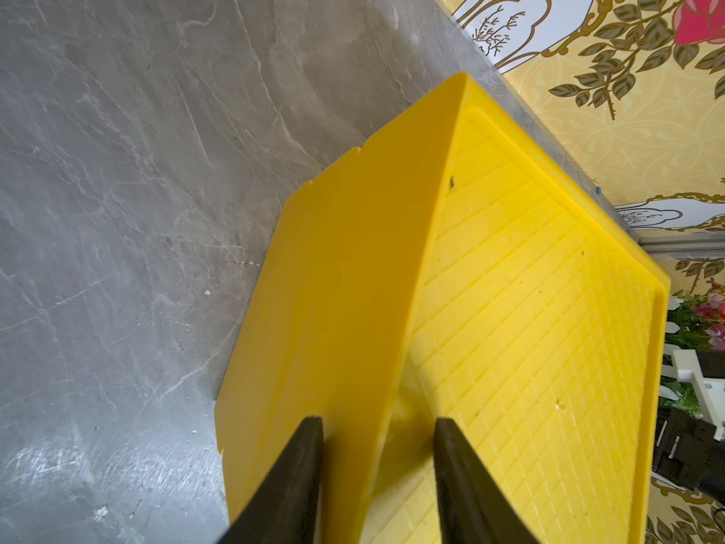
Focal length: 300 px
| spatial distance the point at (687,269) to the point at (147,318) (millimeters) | 1015 |
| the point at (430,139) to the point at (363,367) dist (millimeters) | 76 |
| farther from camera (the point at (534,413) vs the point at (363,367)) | point at (534,413) |
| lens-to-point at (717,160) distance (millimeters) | 474 |
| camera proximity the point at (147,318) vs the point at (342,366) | point at (342,366) |
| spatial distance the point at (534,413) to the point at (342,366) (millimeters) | 80 |
